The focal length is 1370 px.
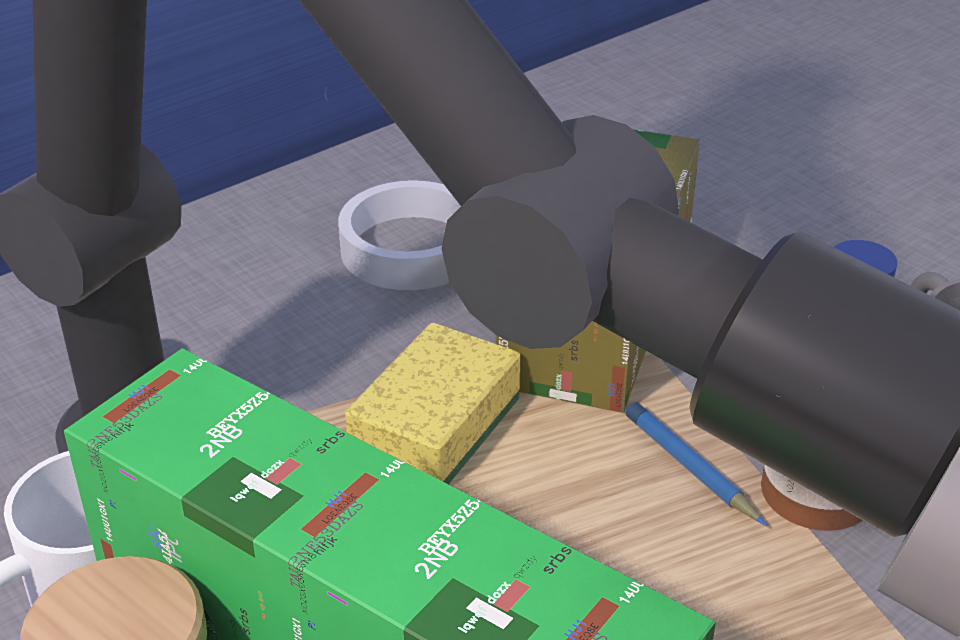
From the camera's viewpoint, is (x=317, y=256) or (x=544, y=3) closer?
(x=317, y=256)

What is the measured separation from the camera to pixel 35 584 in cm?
59.5

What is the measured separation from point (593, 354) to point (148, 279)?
0.241 metres

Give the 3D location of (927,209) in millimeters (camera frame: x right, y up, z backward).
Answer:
(304, 75, -931)

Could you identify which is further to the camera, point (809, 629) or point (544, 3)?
point (544, 3)

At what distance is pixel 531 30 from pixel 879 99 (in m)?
0.347

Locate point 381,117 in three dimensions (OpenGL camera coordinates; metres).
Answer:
(-0.086, 0.177, -1.194)

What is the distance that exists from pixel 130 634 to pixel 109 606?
1.6 centimetres

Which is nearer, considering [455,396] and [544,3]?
[455,396]

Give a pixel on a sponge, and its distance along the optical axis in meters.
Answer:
(438,400), 0.721 meters

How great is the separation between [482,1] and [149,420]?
77.8cm

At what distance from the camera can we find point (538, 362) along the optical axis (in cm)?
76.1

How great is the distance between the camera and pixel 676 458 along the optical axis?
2.391 feet

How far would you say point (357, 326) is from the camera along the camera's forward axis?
830mm

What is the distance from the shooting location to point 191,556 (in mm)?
492

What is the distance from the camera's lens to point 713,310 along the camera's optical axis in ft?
1.426

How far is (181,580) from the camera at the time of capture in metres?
0.488

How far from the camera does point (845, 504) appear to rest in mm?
426
